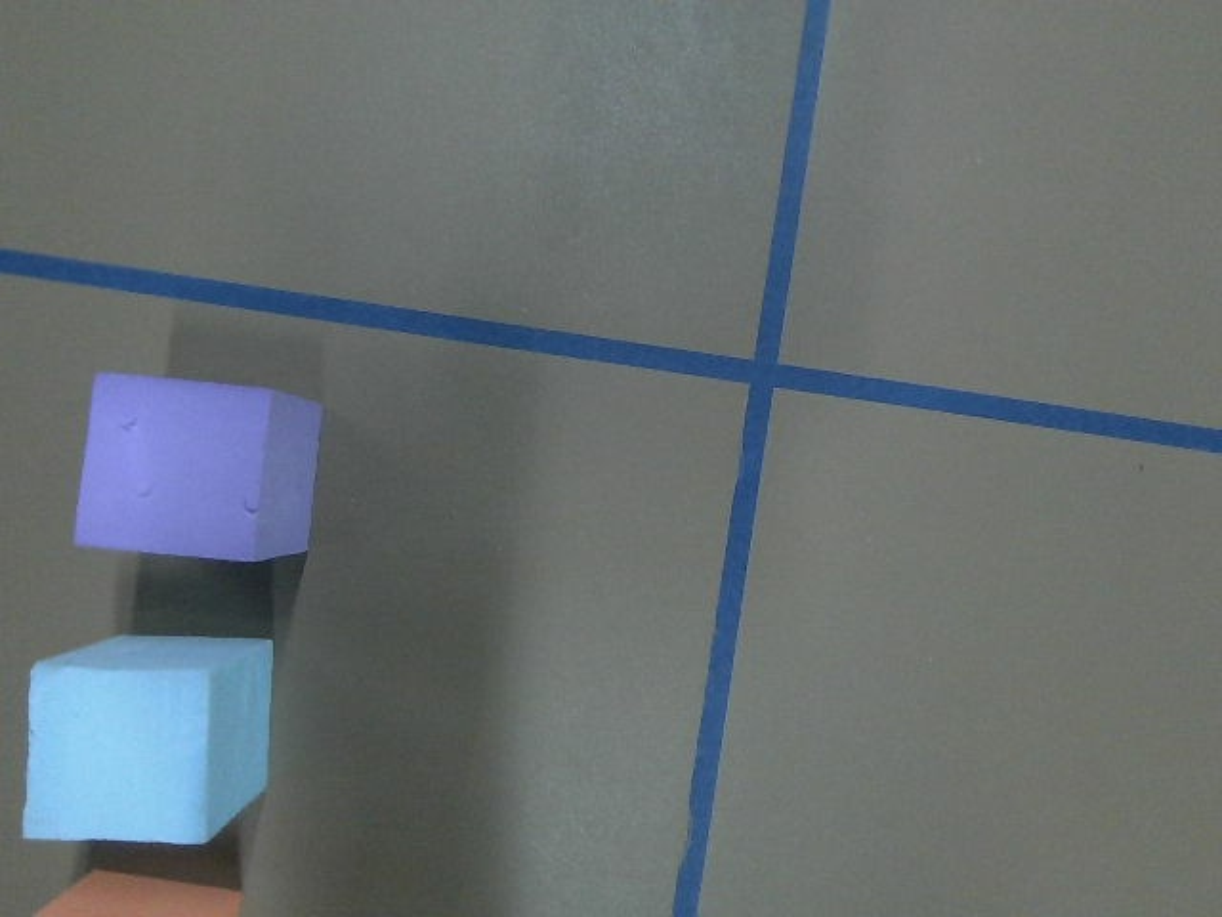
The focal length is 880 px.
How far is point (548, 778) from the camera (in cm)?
36.0
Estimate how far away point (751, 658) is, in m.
0.364
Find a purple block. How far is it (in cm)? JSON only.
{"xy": [197, 467], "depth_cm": 29.9}
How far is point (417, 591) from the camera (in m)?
0.360
